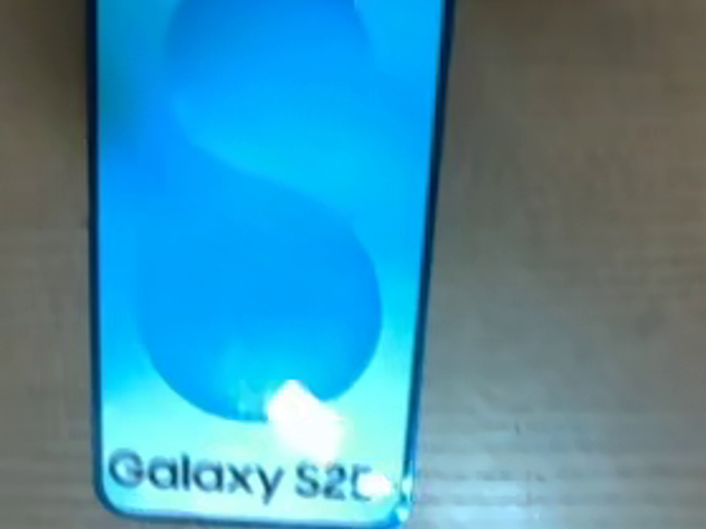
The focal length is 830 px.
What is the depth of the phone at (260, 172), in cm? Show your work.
Real span: about 7.3 cm
Endpoints: (92, 172), (436, 172)
Apparent span = 436 - 92 = 344 px
Depth = focal length * real span / apparent span = 830 * 7.3 / 344 = 17.6 cm
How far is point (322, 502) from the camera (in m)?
0.193
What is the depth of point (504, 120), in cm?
18.2
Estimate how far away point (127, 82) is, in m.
0.170
